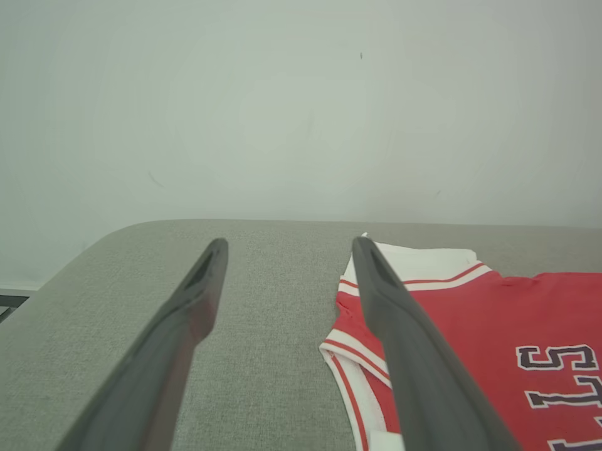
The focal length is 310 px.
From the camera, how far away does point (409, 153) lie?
607 mm

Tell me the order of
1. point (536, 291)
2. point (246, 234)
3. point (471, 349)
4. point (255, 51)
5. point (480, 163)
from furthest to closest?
point (480, 163) → point (255, 51) → point (246, 234) → point (536, 291) → point (471, 349)

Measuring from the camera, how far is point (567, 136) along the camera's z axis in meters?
0.60

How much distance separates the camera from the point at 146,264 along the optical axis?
14.58 inches

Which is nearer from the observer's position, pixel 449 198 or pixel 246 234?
pixel 246 234

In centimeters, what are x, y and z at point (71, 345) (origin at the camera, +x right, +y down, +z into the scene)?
(-20.4, 10.7, 25.2)

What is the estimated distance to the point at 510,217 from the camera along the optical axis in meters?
0.66

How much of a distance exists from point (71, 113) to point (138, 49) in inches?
7.45

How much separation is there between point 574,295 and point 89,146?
2.583ft

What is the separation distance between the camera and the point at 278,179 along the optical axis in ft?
2.04

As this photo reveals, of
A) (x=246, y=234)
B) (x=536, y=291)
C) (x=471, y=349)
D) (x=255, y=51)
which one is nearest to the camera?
(x=471, y=349)

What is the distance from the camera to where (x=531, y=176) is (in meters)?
0.63

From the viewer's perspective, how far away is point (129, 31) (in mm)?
518

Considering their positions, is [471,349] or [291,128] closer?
[471,349]

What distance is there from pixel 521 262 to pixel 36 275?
1.00m

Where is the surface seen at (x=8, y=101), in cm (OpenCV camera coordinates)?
(-57.3, -24.6, 55.9)

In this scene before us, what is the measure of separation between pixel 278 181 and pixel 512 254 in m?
0.41

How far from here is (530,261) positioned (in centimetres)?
37.7

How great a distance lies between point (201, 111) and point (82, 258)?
330 mm

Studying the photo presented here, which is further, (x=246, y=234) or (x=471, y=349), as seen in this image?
(x=246, y=234)

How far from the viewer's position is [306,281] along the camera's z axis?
326 mm

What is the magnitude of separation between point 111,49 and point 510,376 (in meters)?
0.72

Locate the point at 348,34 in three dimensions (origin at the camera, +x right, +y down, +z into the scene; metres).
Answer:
(0.081, -0.323, 0.526)
